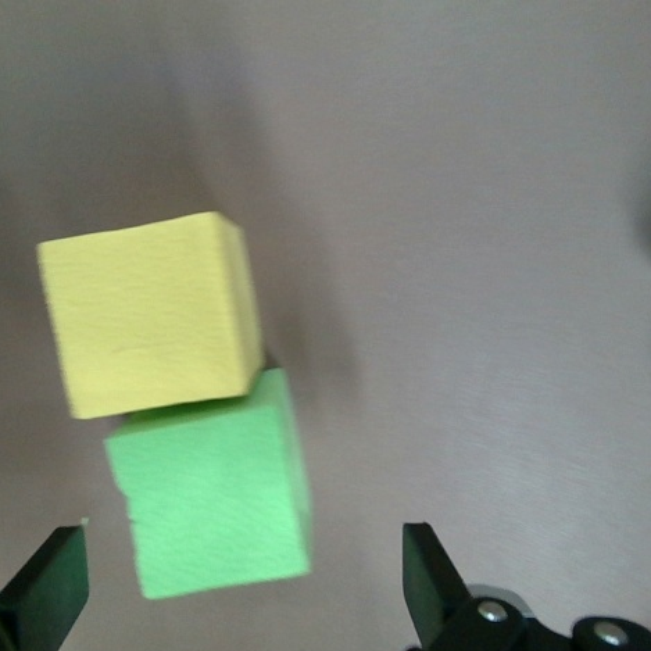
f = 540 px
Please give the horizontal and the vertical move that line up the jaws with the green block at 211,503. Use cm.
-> 1.2 cm to the left and 0.2 cm up
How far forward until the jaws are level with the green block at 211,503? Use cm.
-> 1.5 cm
